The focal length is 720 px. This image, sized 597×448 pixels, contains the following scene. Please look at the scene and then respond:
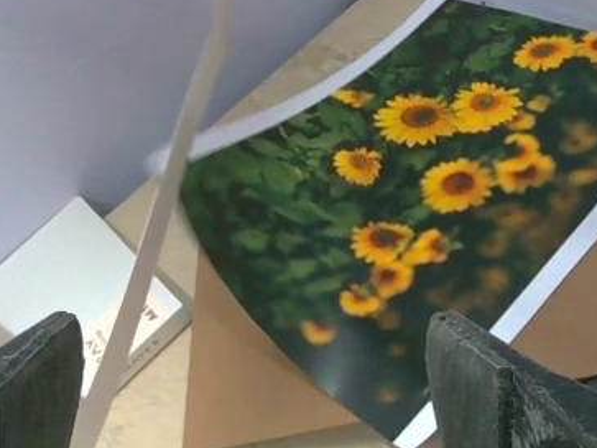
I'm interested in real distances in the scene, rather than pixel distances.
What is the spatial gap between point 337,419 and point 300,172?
0.249m

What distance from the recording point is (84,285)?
2.138 ft

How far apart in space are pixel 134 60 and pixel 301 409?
380 mm

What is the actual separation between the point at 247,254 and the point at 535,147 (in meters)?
0.246

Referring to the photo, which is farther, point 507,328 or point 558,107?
point 558,107

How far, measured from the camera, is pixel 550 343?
0.456 m

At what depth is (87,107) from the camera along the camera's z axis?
680 millimetres

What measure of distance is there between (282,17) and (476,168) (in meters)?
0.298

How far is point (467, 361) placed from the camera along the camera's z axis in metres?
0.122

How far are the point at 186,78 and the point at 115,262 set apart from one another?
0.205 metres

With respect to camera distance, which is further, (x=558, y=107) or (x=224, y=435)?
(x=558, y=107)

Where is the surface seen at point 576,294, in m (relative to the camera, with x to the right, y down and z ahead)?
(0.180, 0.046, 0.472)

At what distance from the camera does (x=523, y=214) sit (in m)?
0.531

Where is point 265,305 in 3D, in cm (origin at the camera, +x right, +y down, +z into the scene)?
(-2.6, 6.4, 56.0)

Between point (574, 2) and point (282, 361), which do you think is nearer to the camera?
point (282, 361)

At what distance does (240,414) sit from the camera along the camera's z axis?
50.5 centimetres

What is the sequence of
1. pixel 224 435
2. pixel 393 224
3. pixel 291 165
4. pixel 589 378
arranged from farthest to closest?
pixel 291 165, pixel 393 224, pixel 224 435, pixel 589 378

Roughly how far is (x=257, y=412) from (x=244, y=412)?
0.034 ft

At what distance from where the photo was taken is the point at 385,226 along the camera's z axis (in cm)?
57.1

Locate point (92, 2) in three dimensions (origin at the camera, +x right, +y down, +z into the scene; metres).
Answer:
(-0.183, -0.196, 0.633)

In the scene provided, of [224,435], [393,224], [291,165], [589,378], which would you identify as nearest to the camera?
[589,378]

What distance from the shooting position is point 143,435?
546 millimetres

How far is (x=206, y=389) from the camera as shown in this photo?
53.0cm
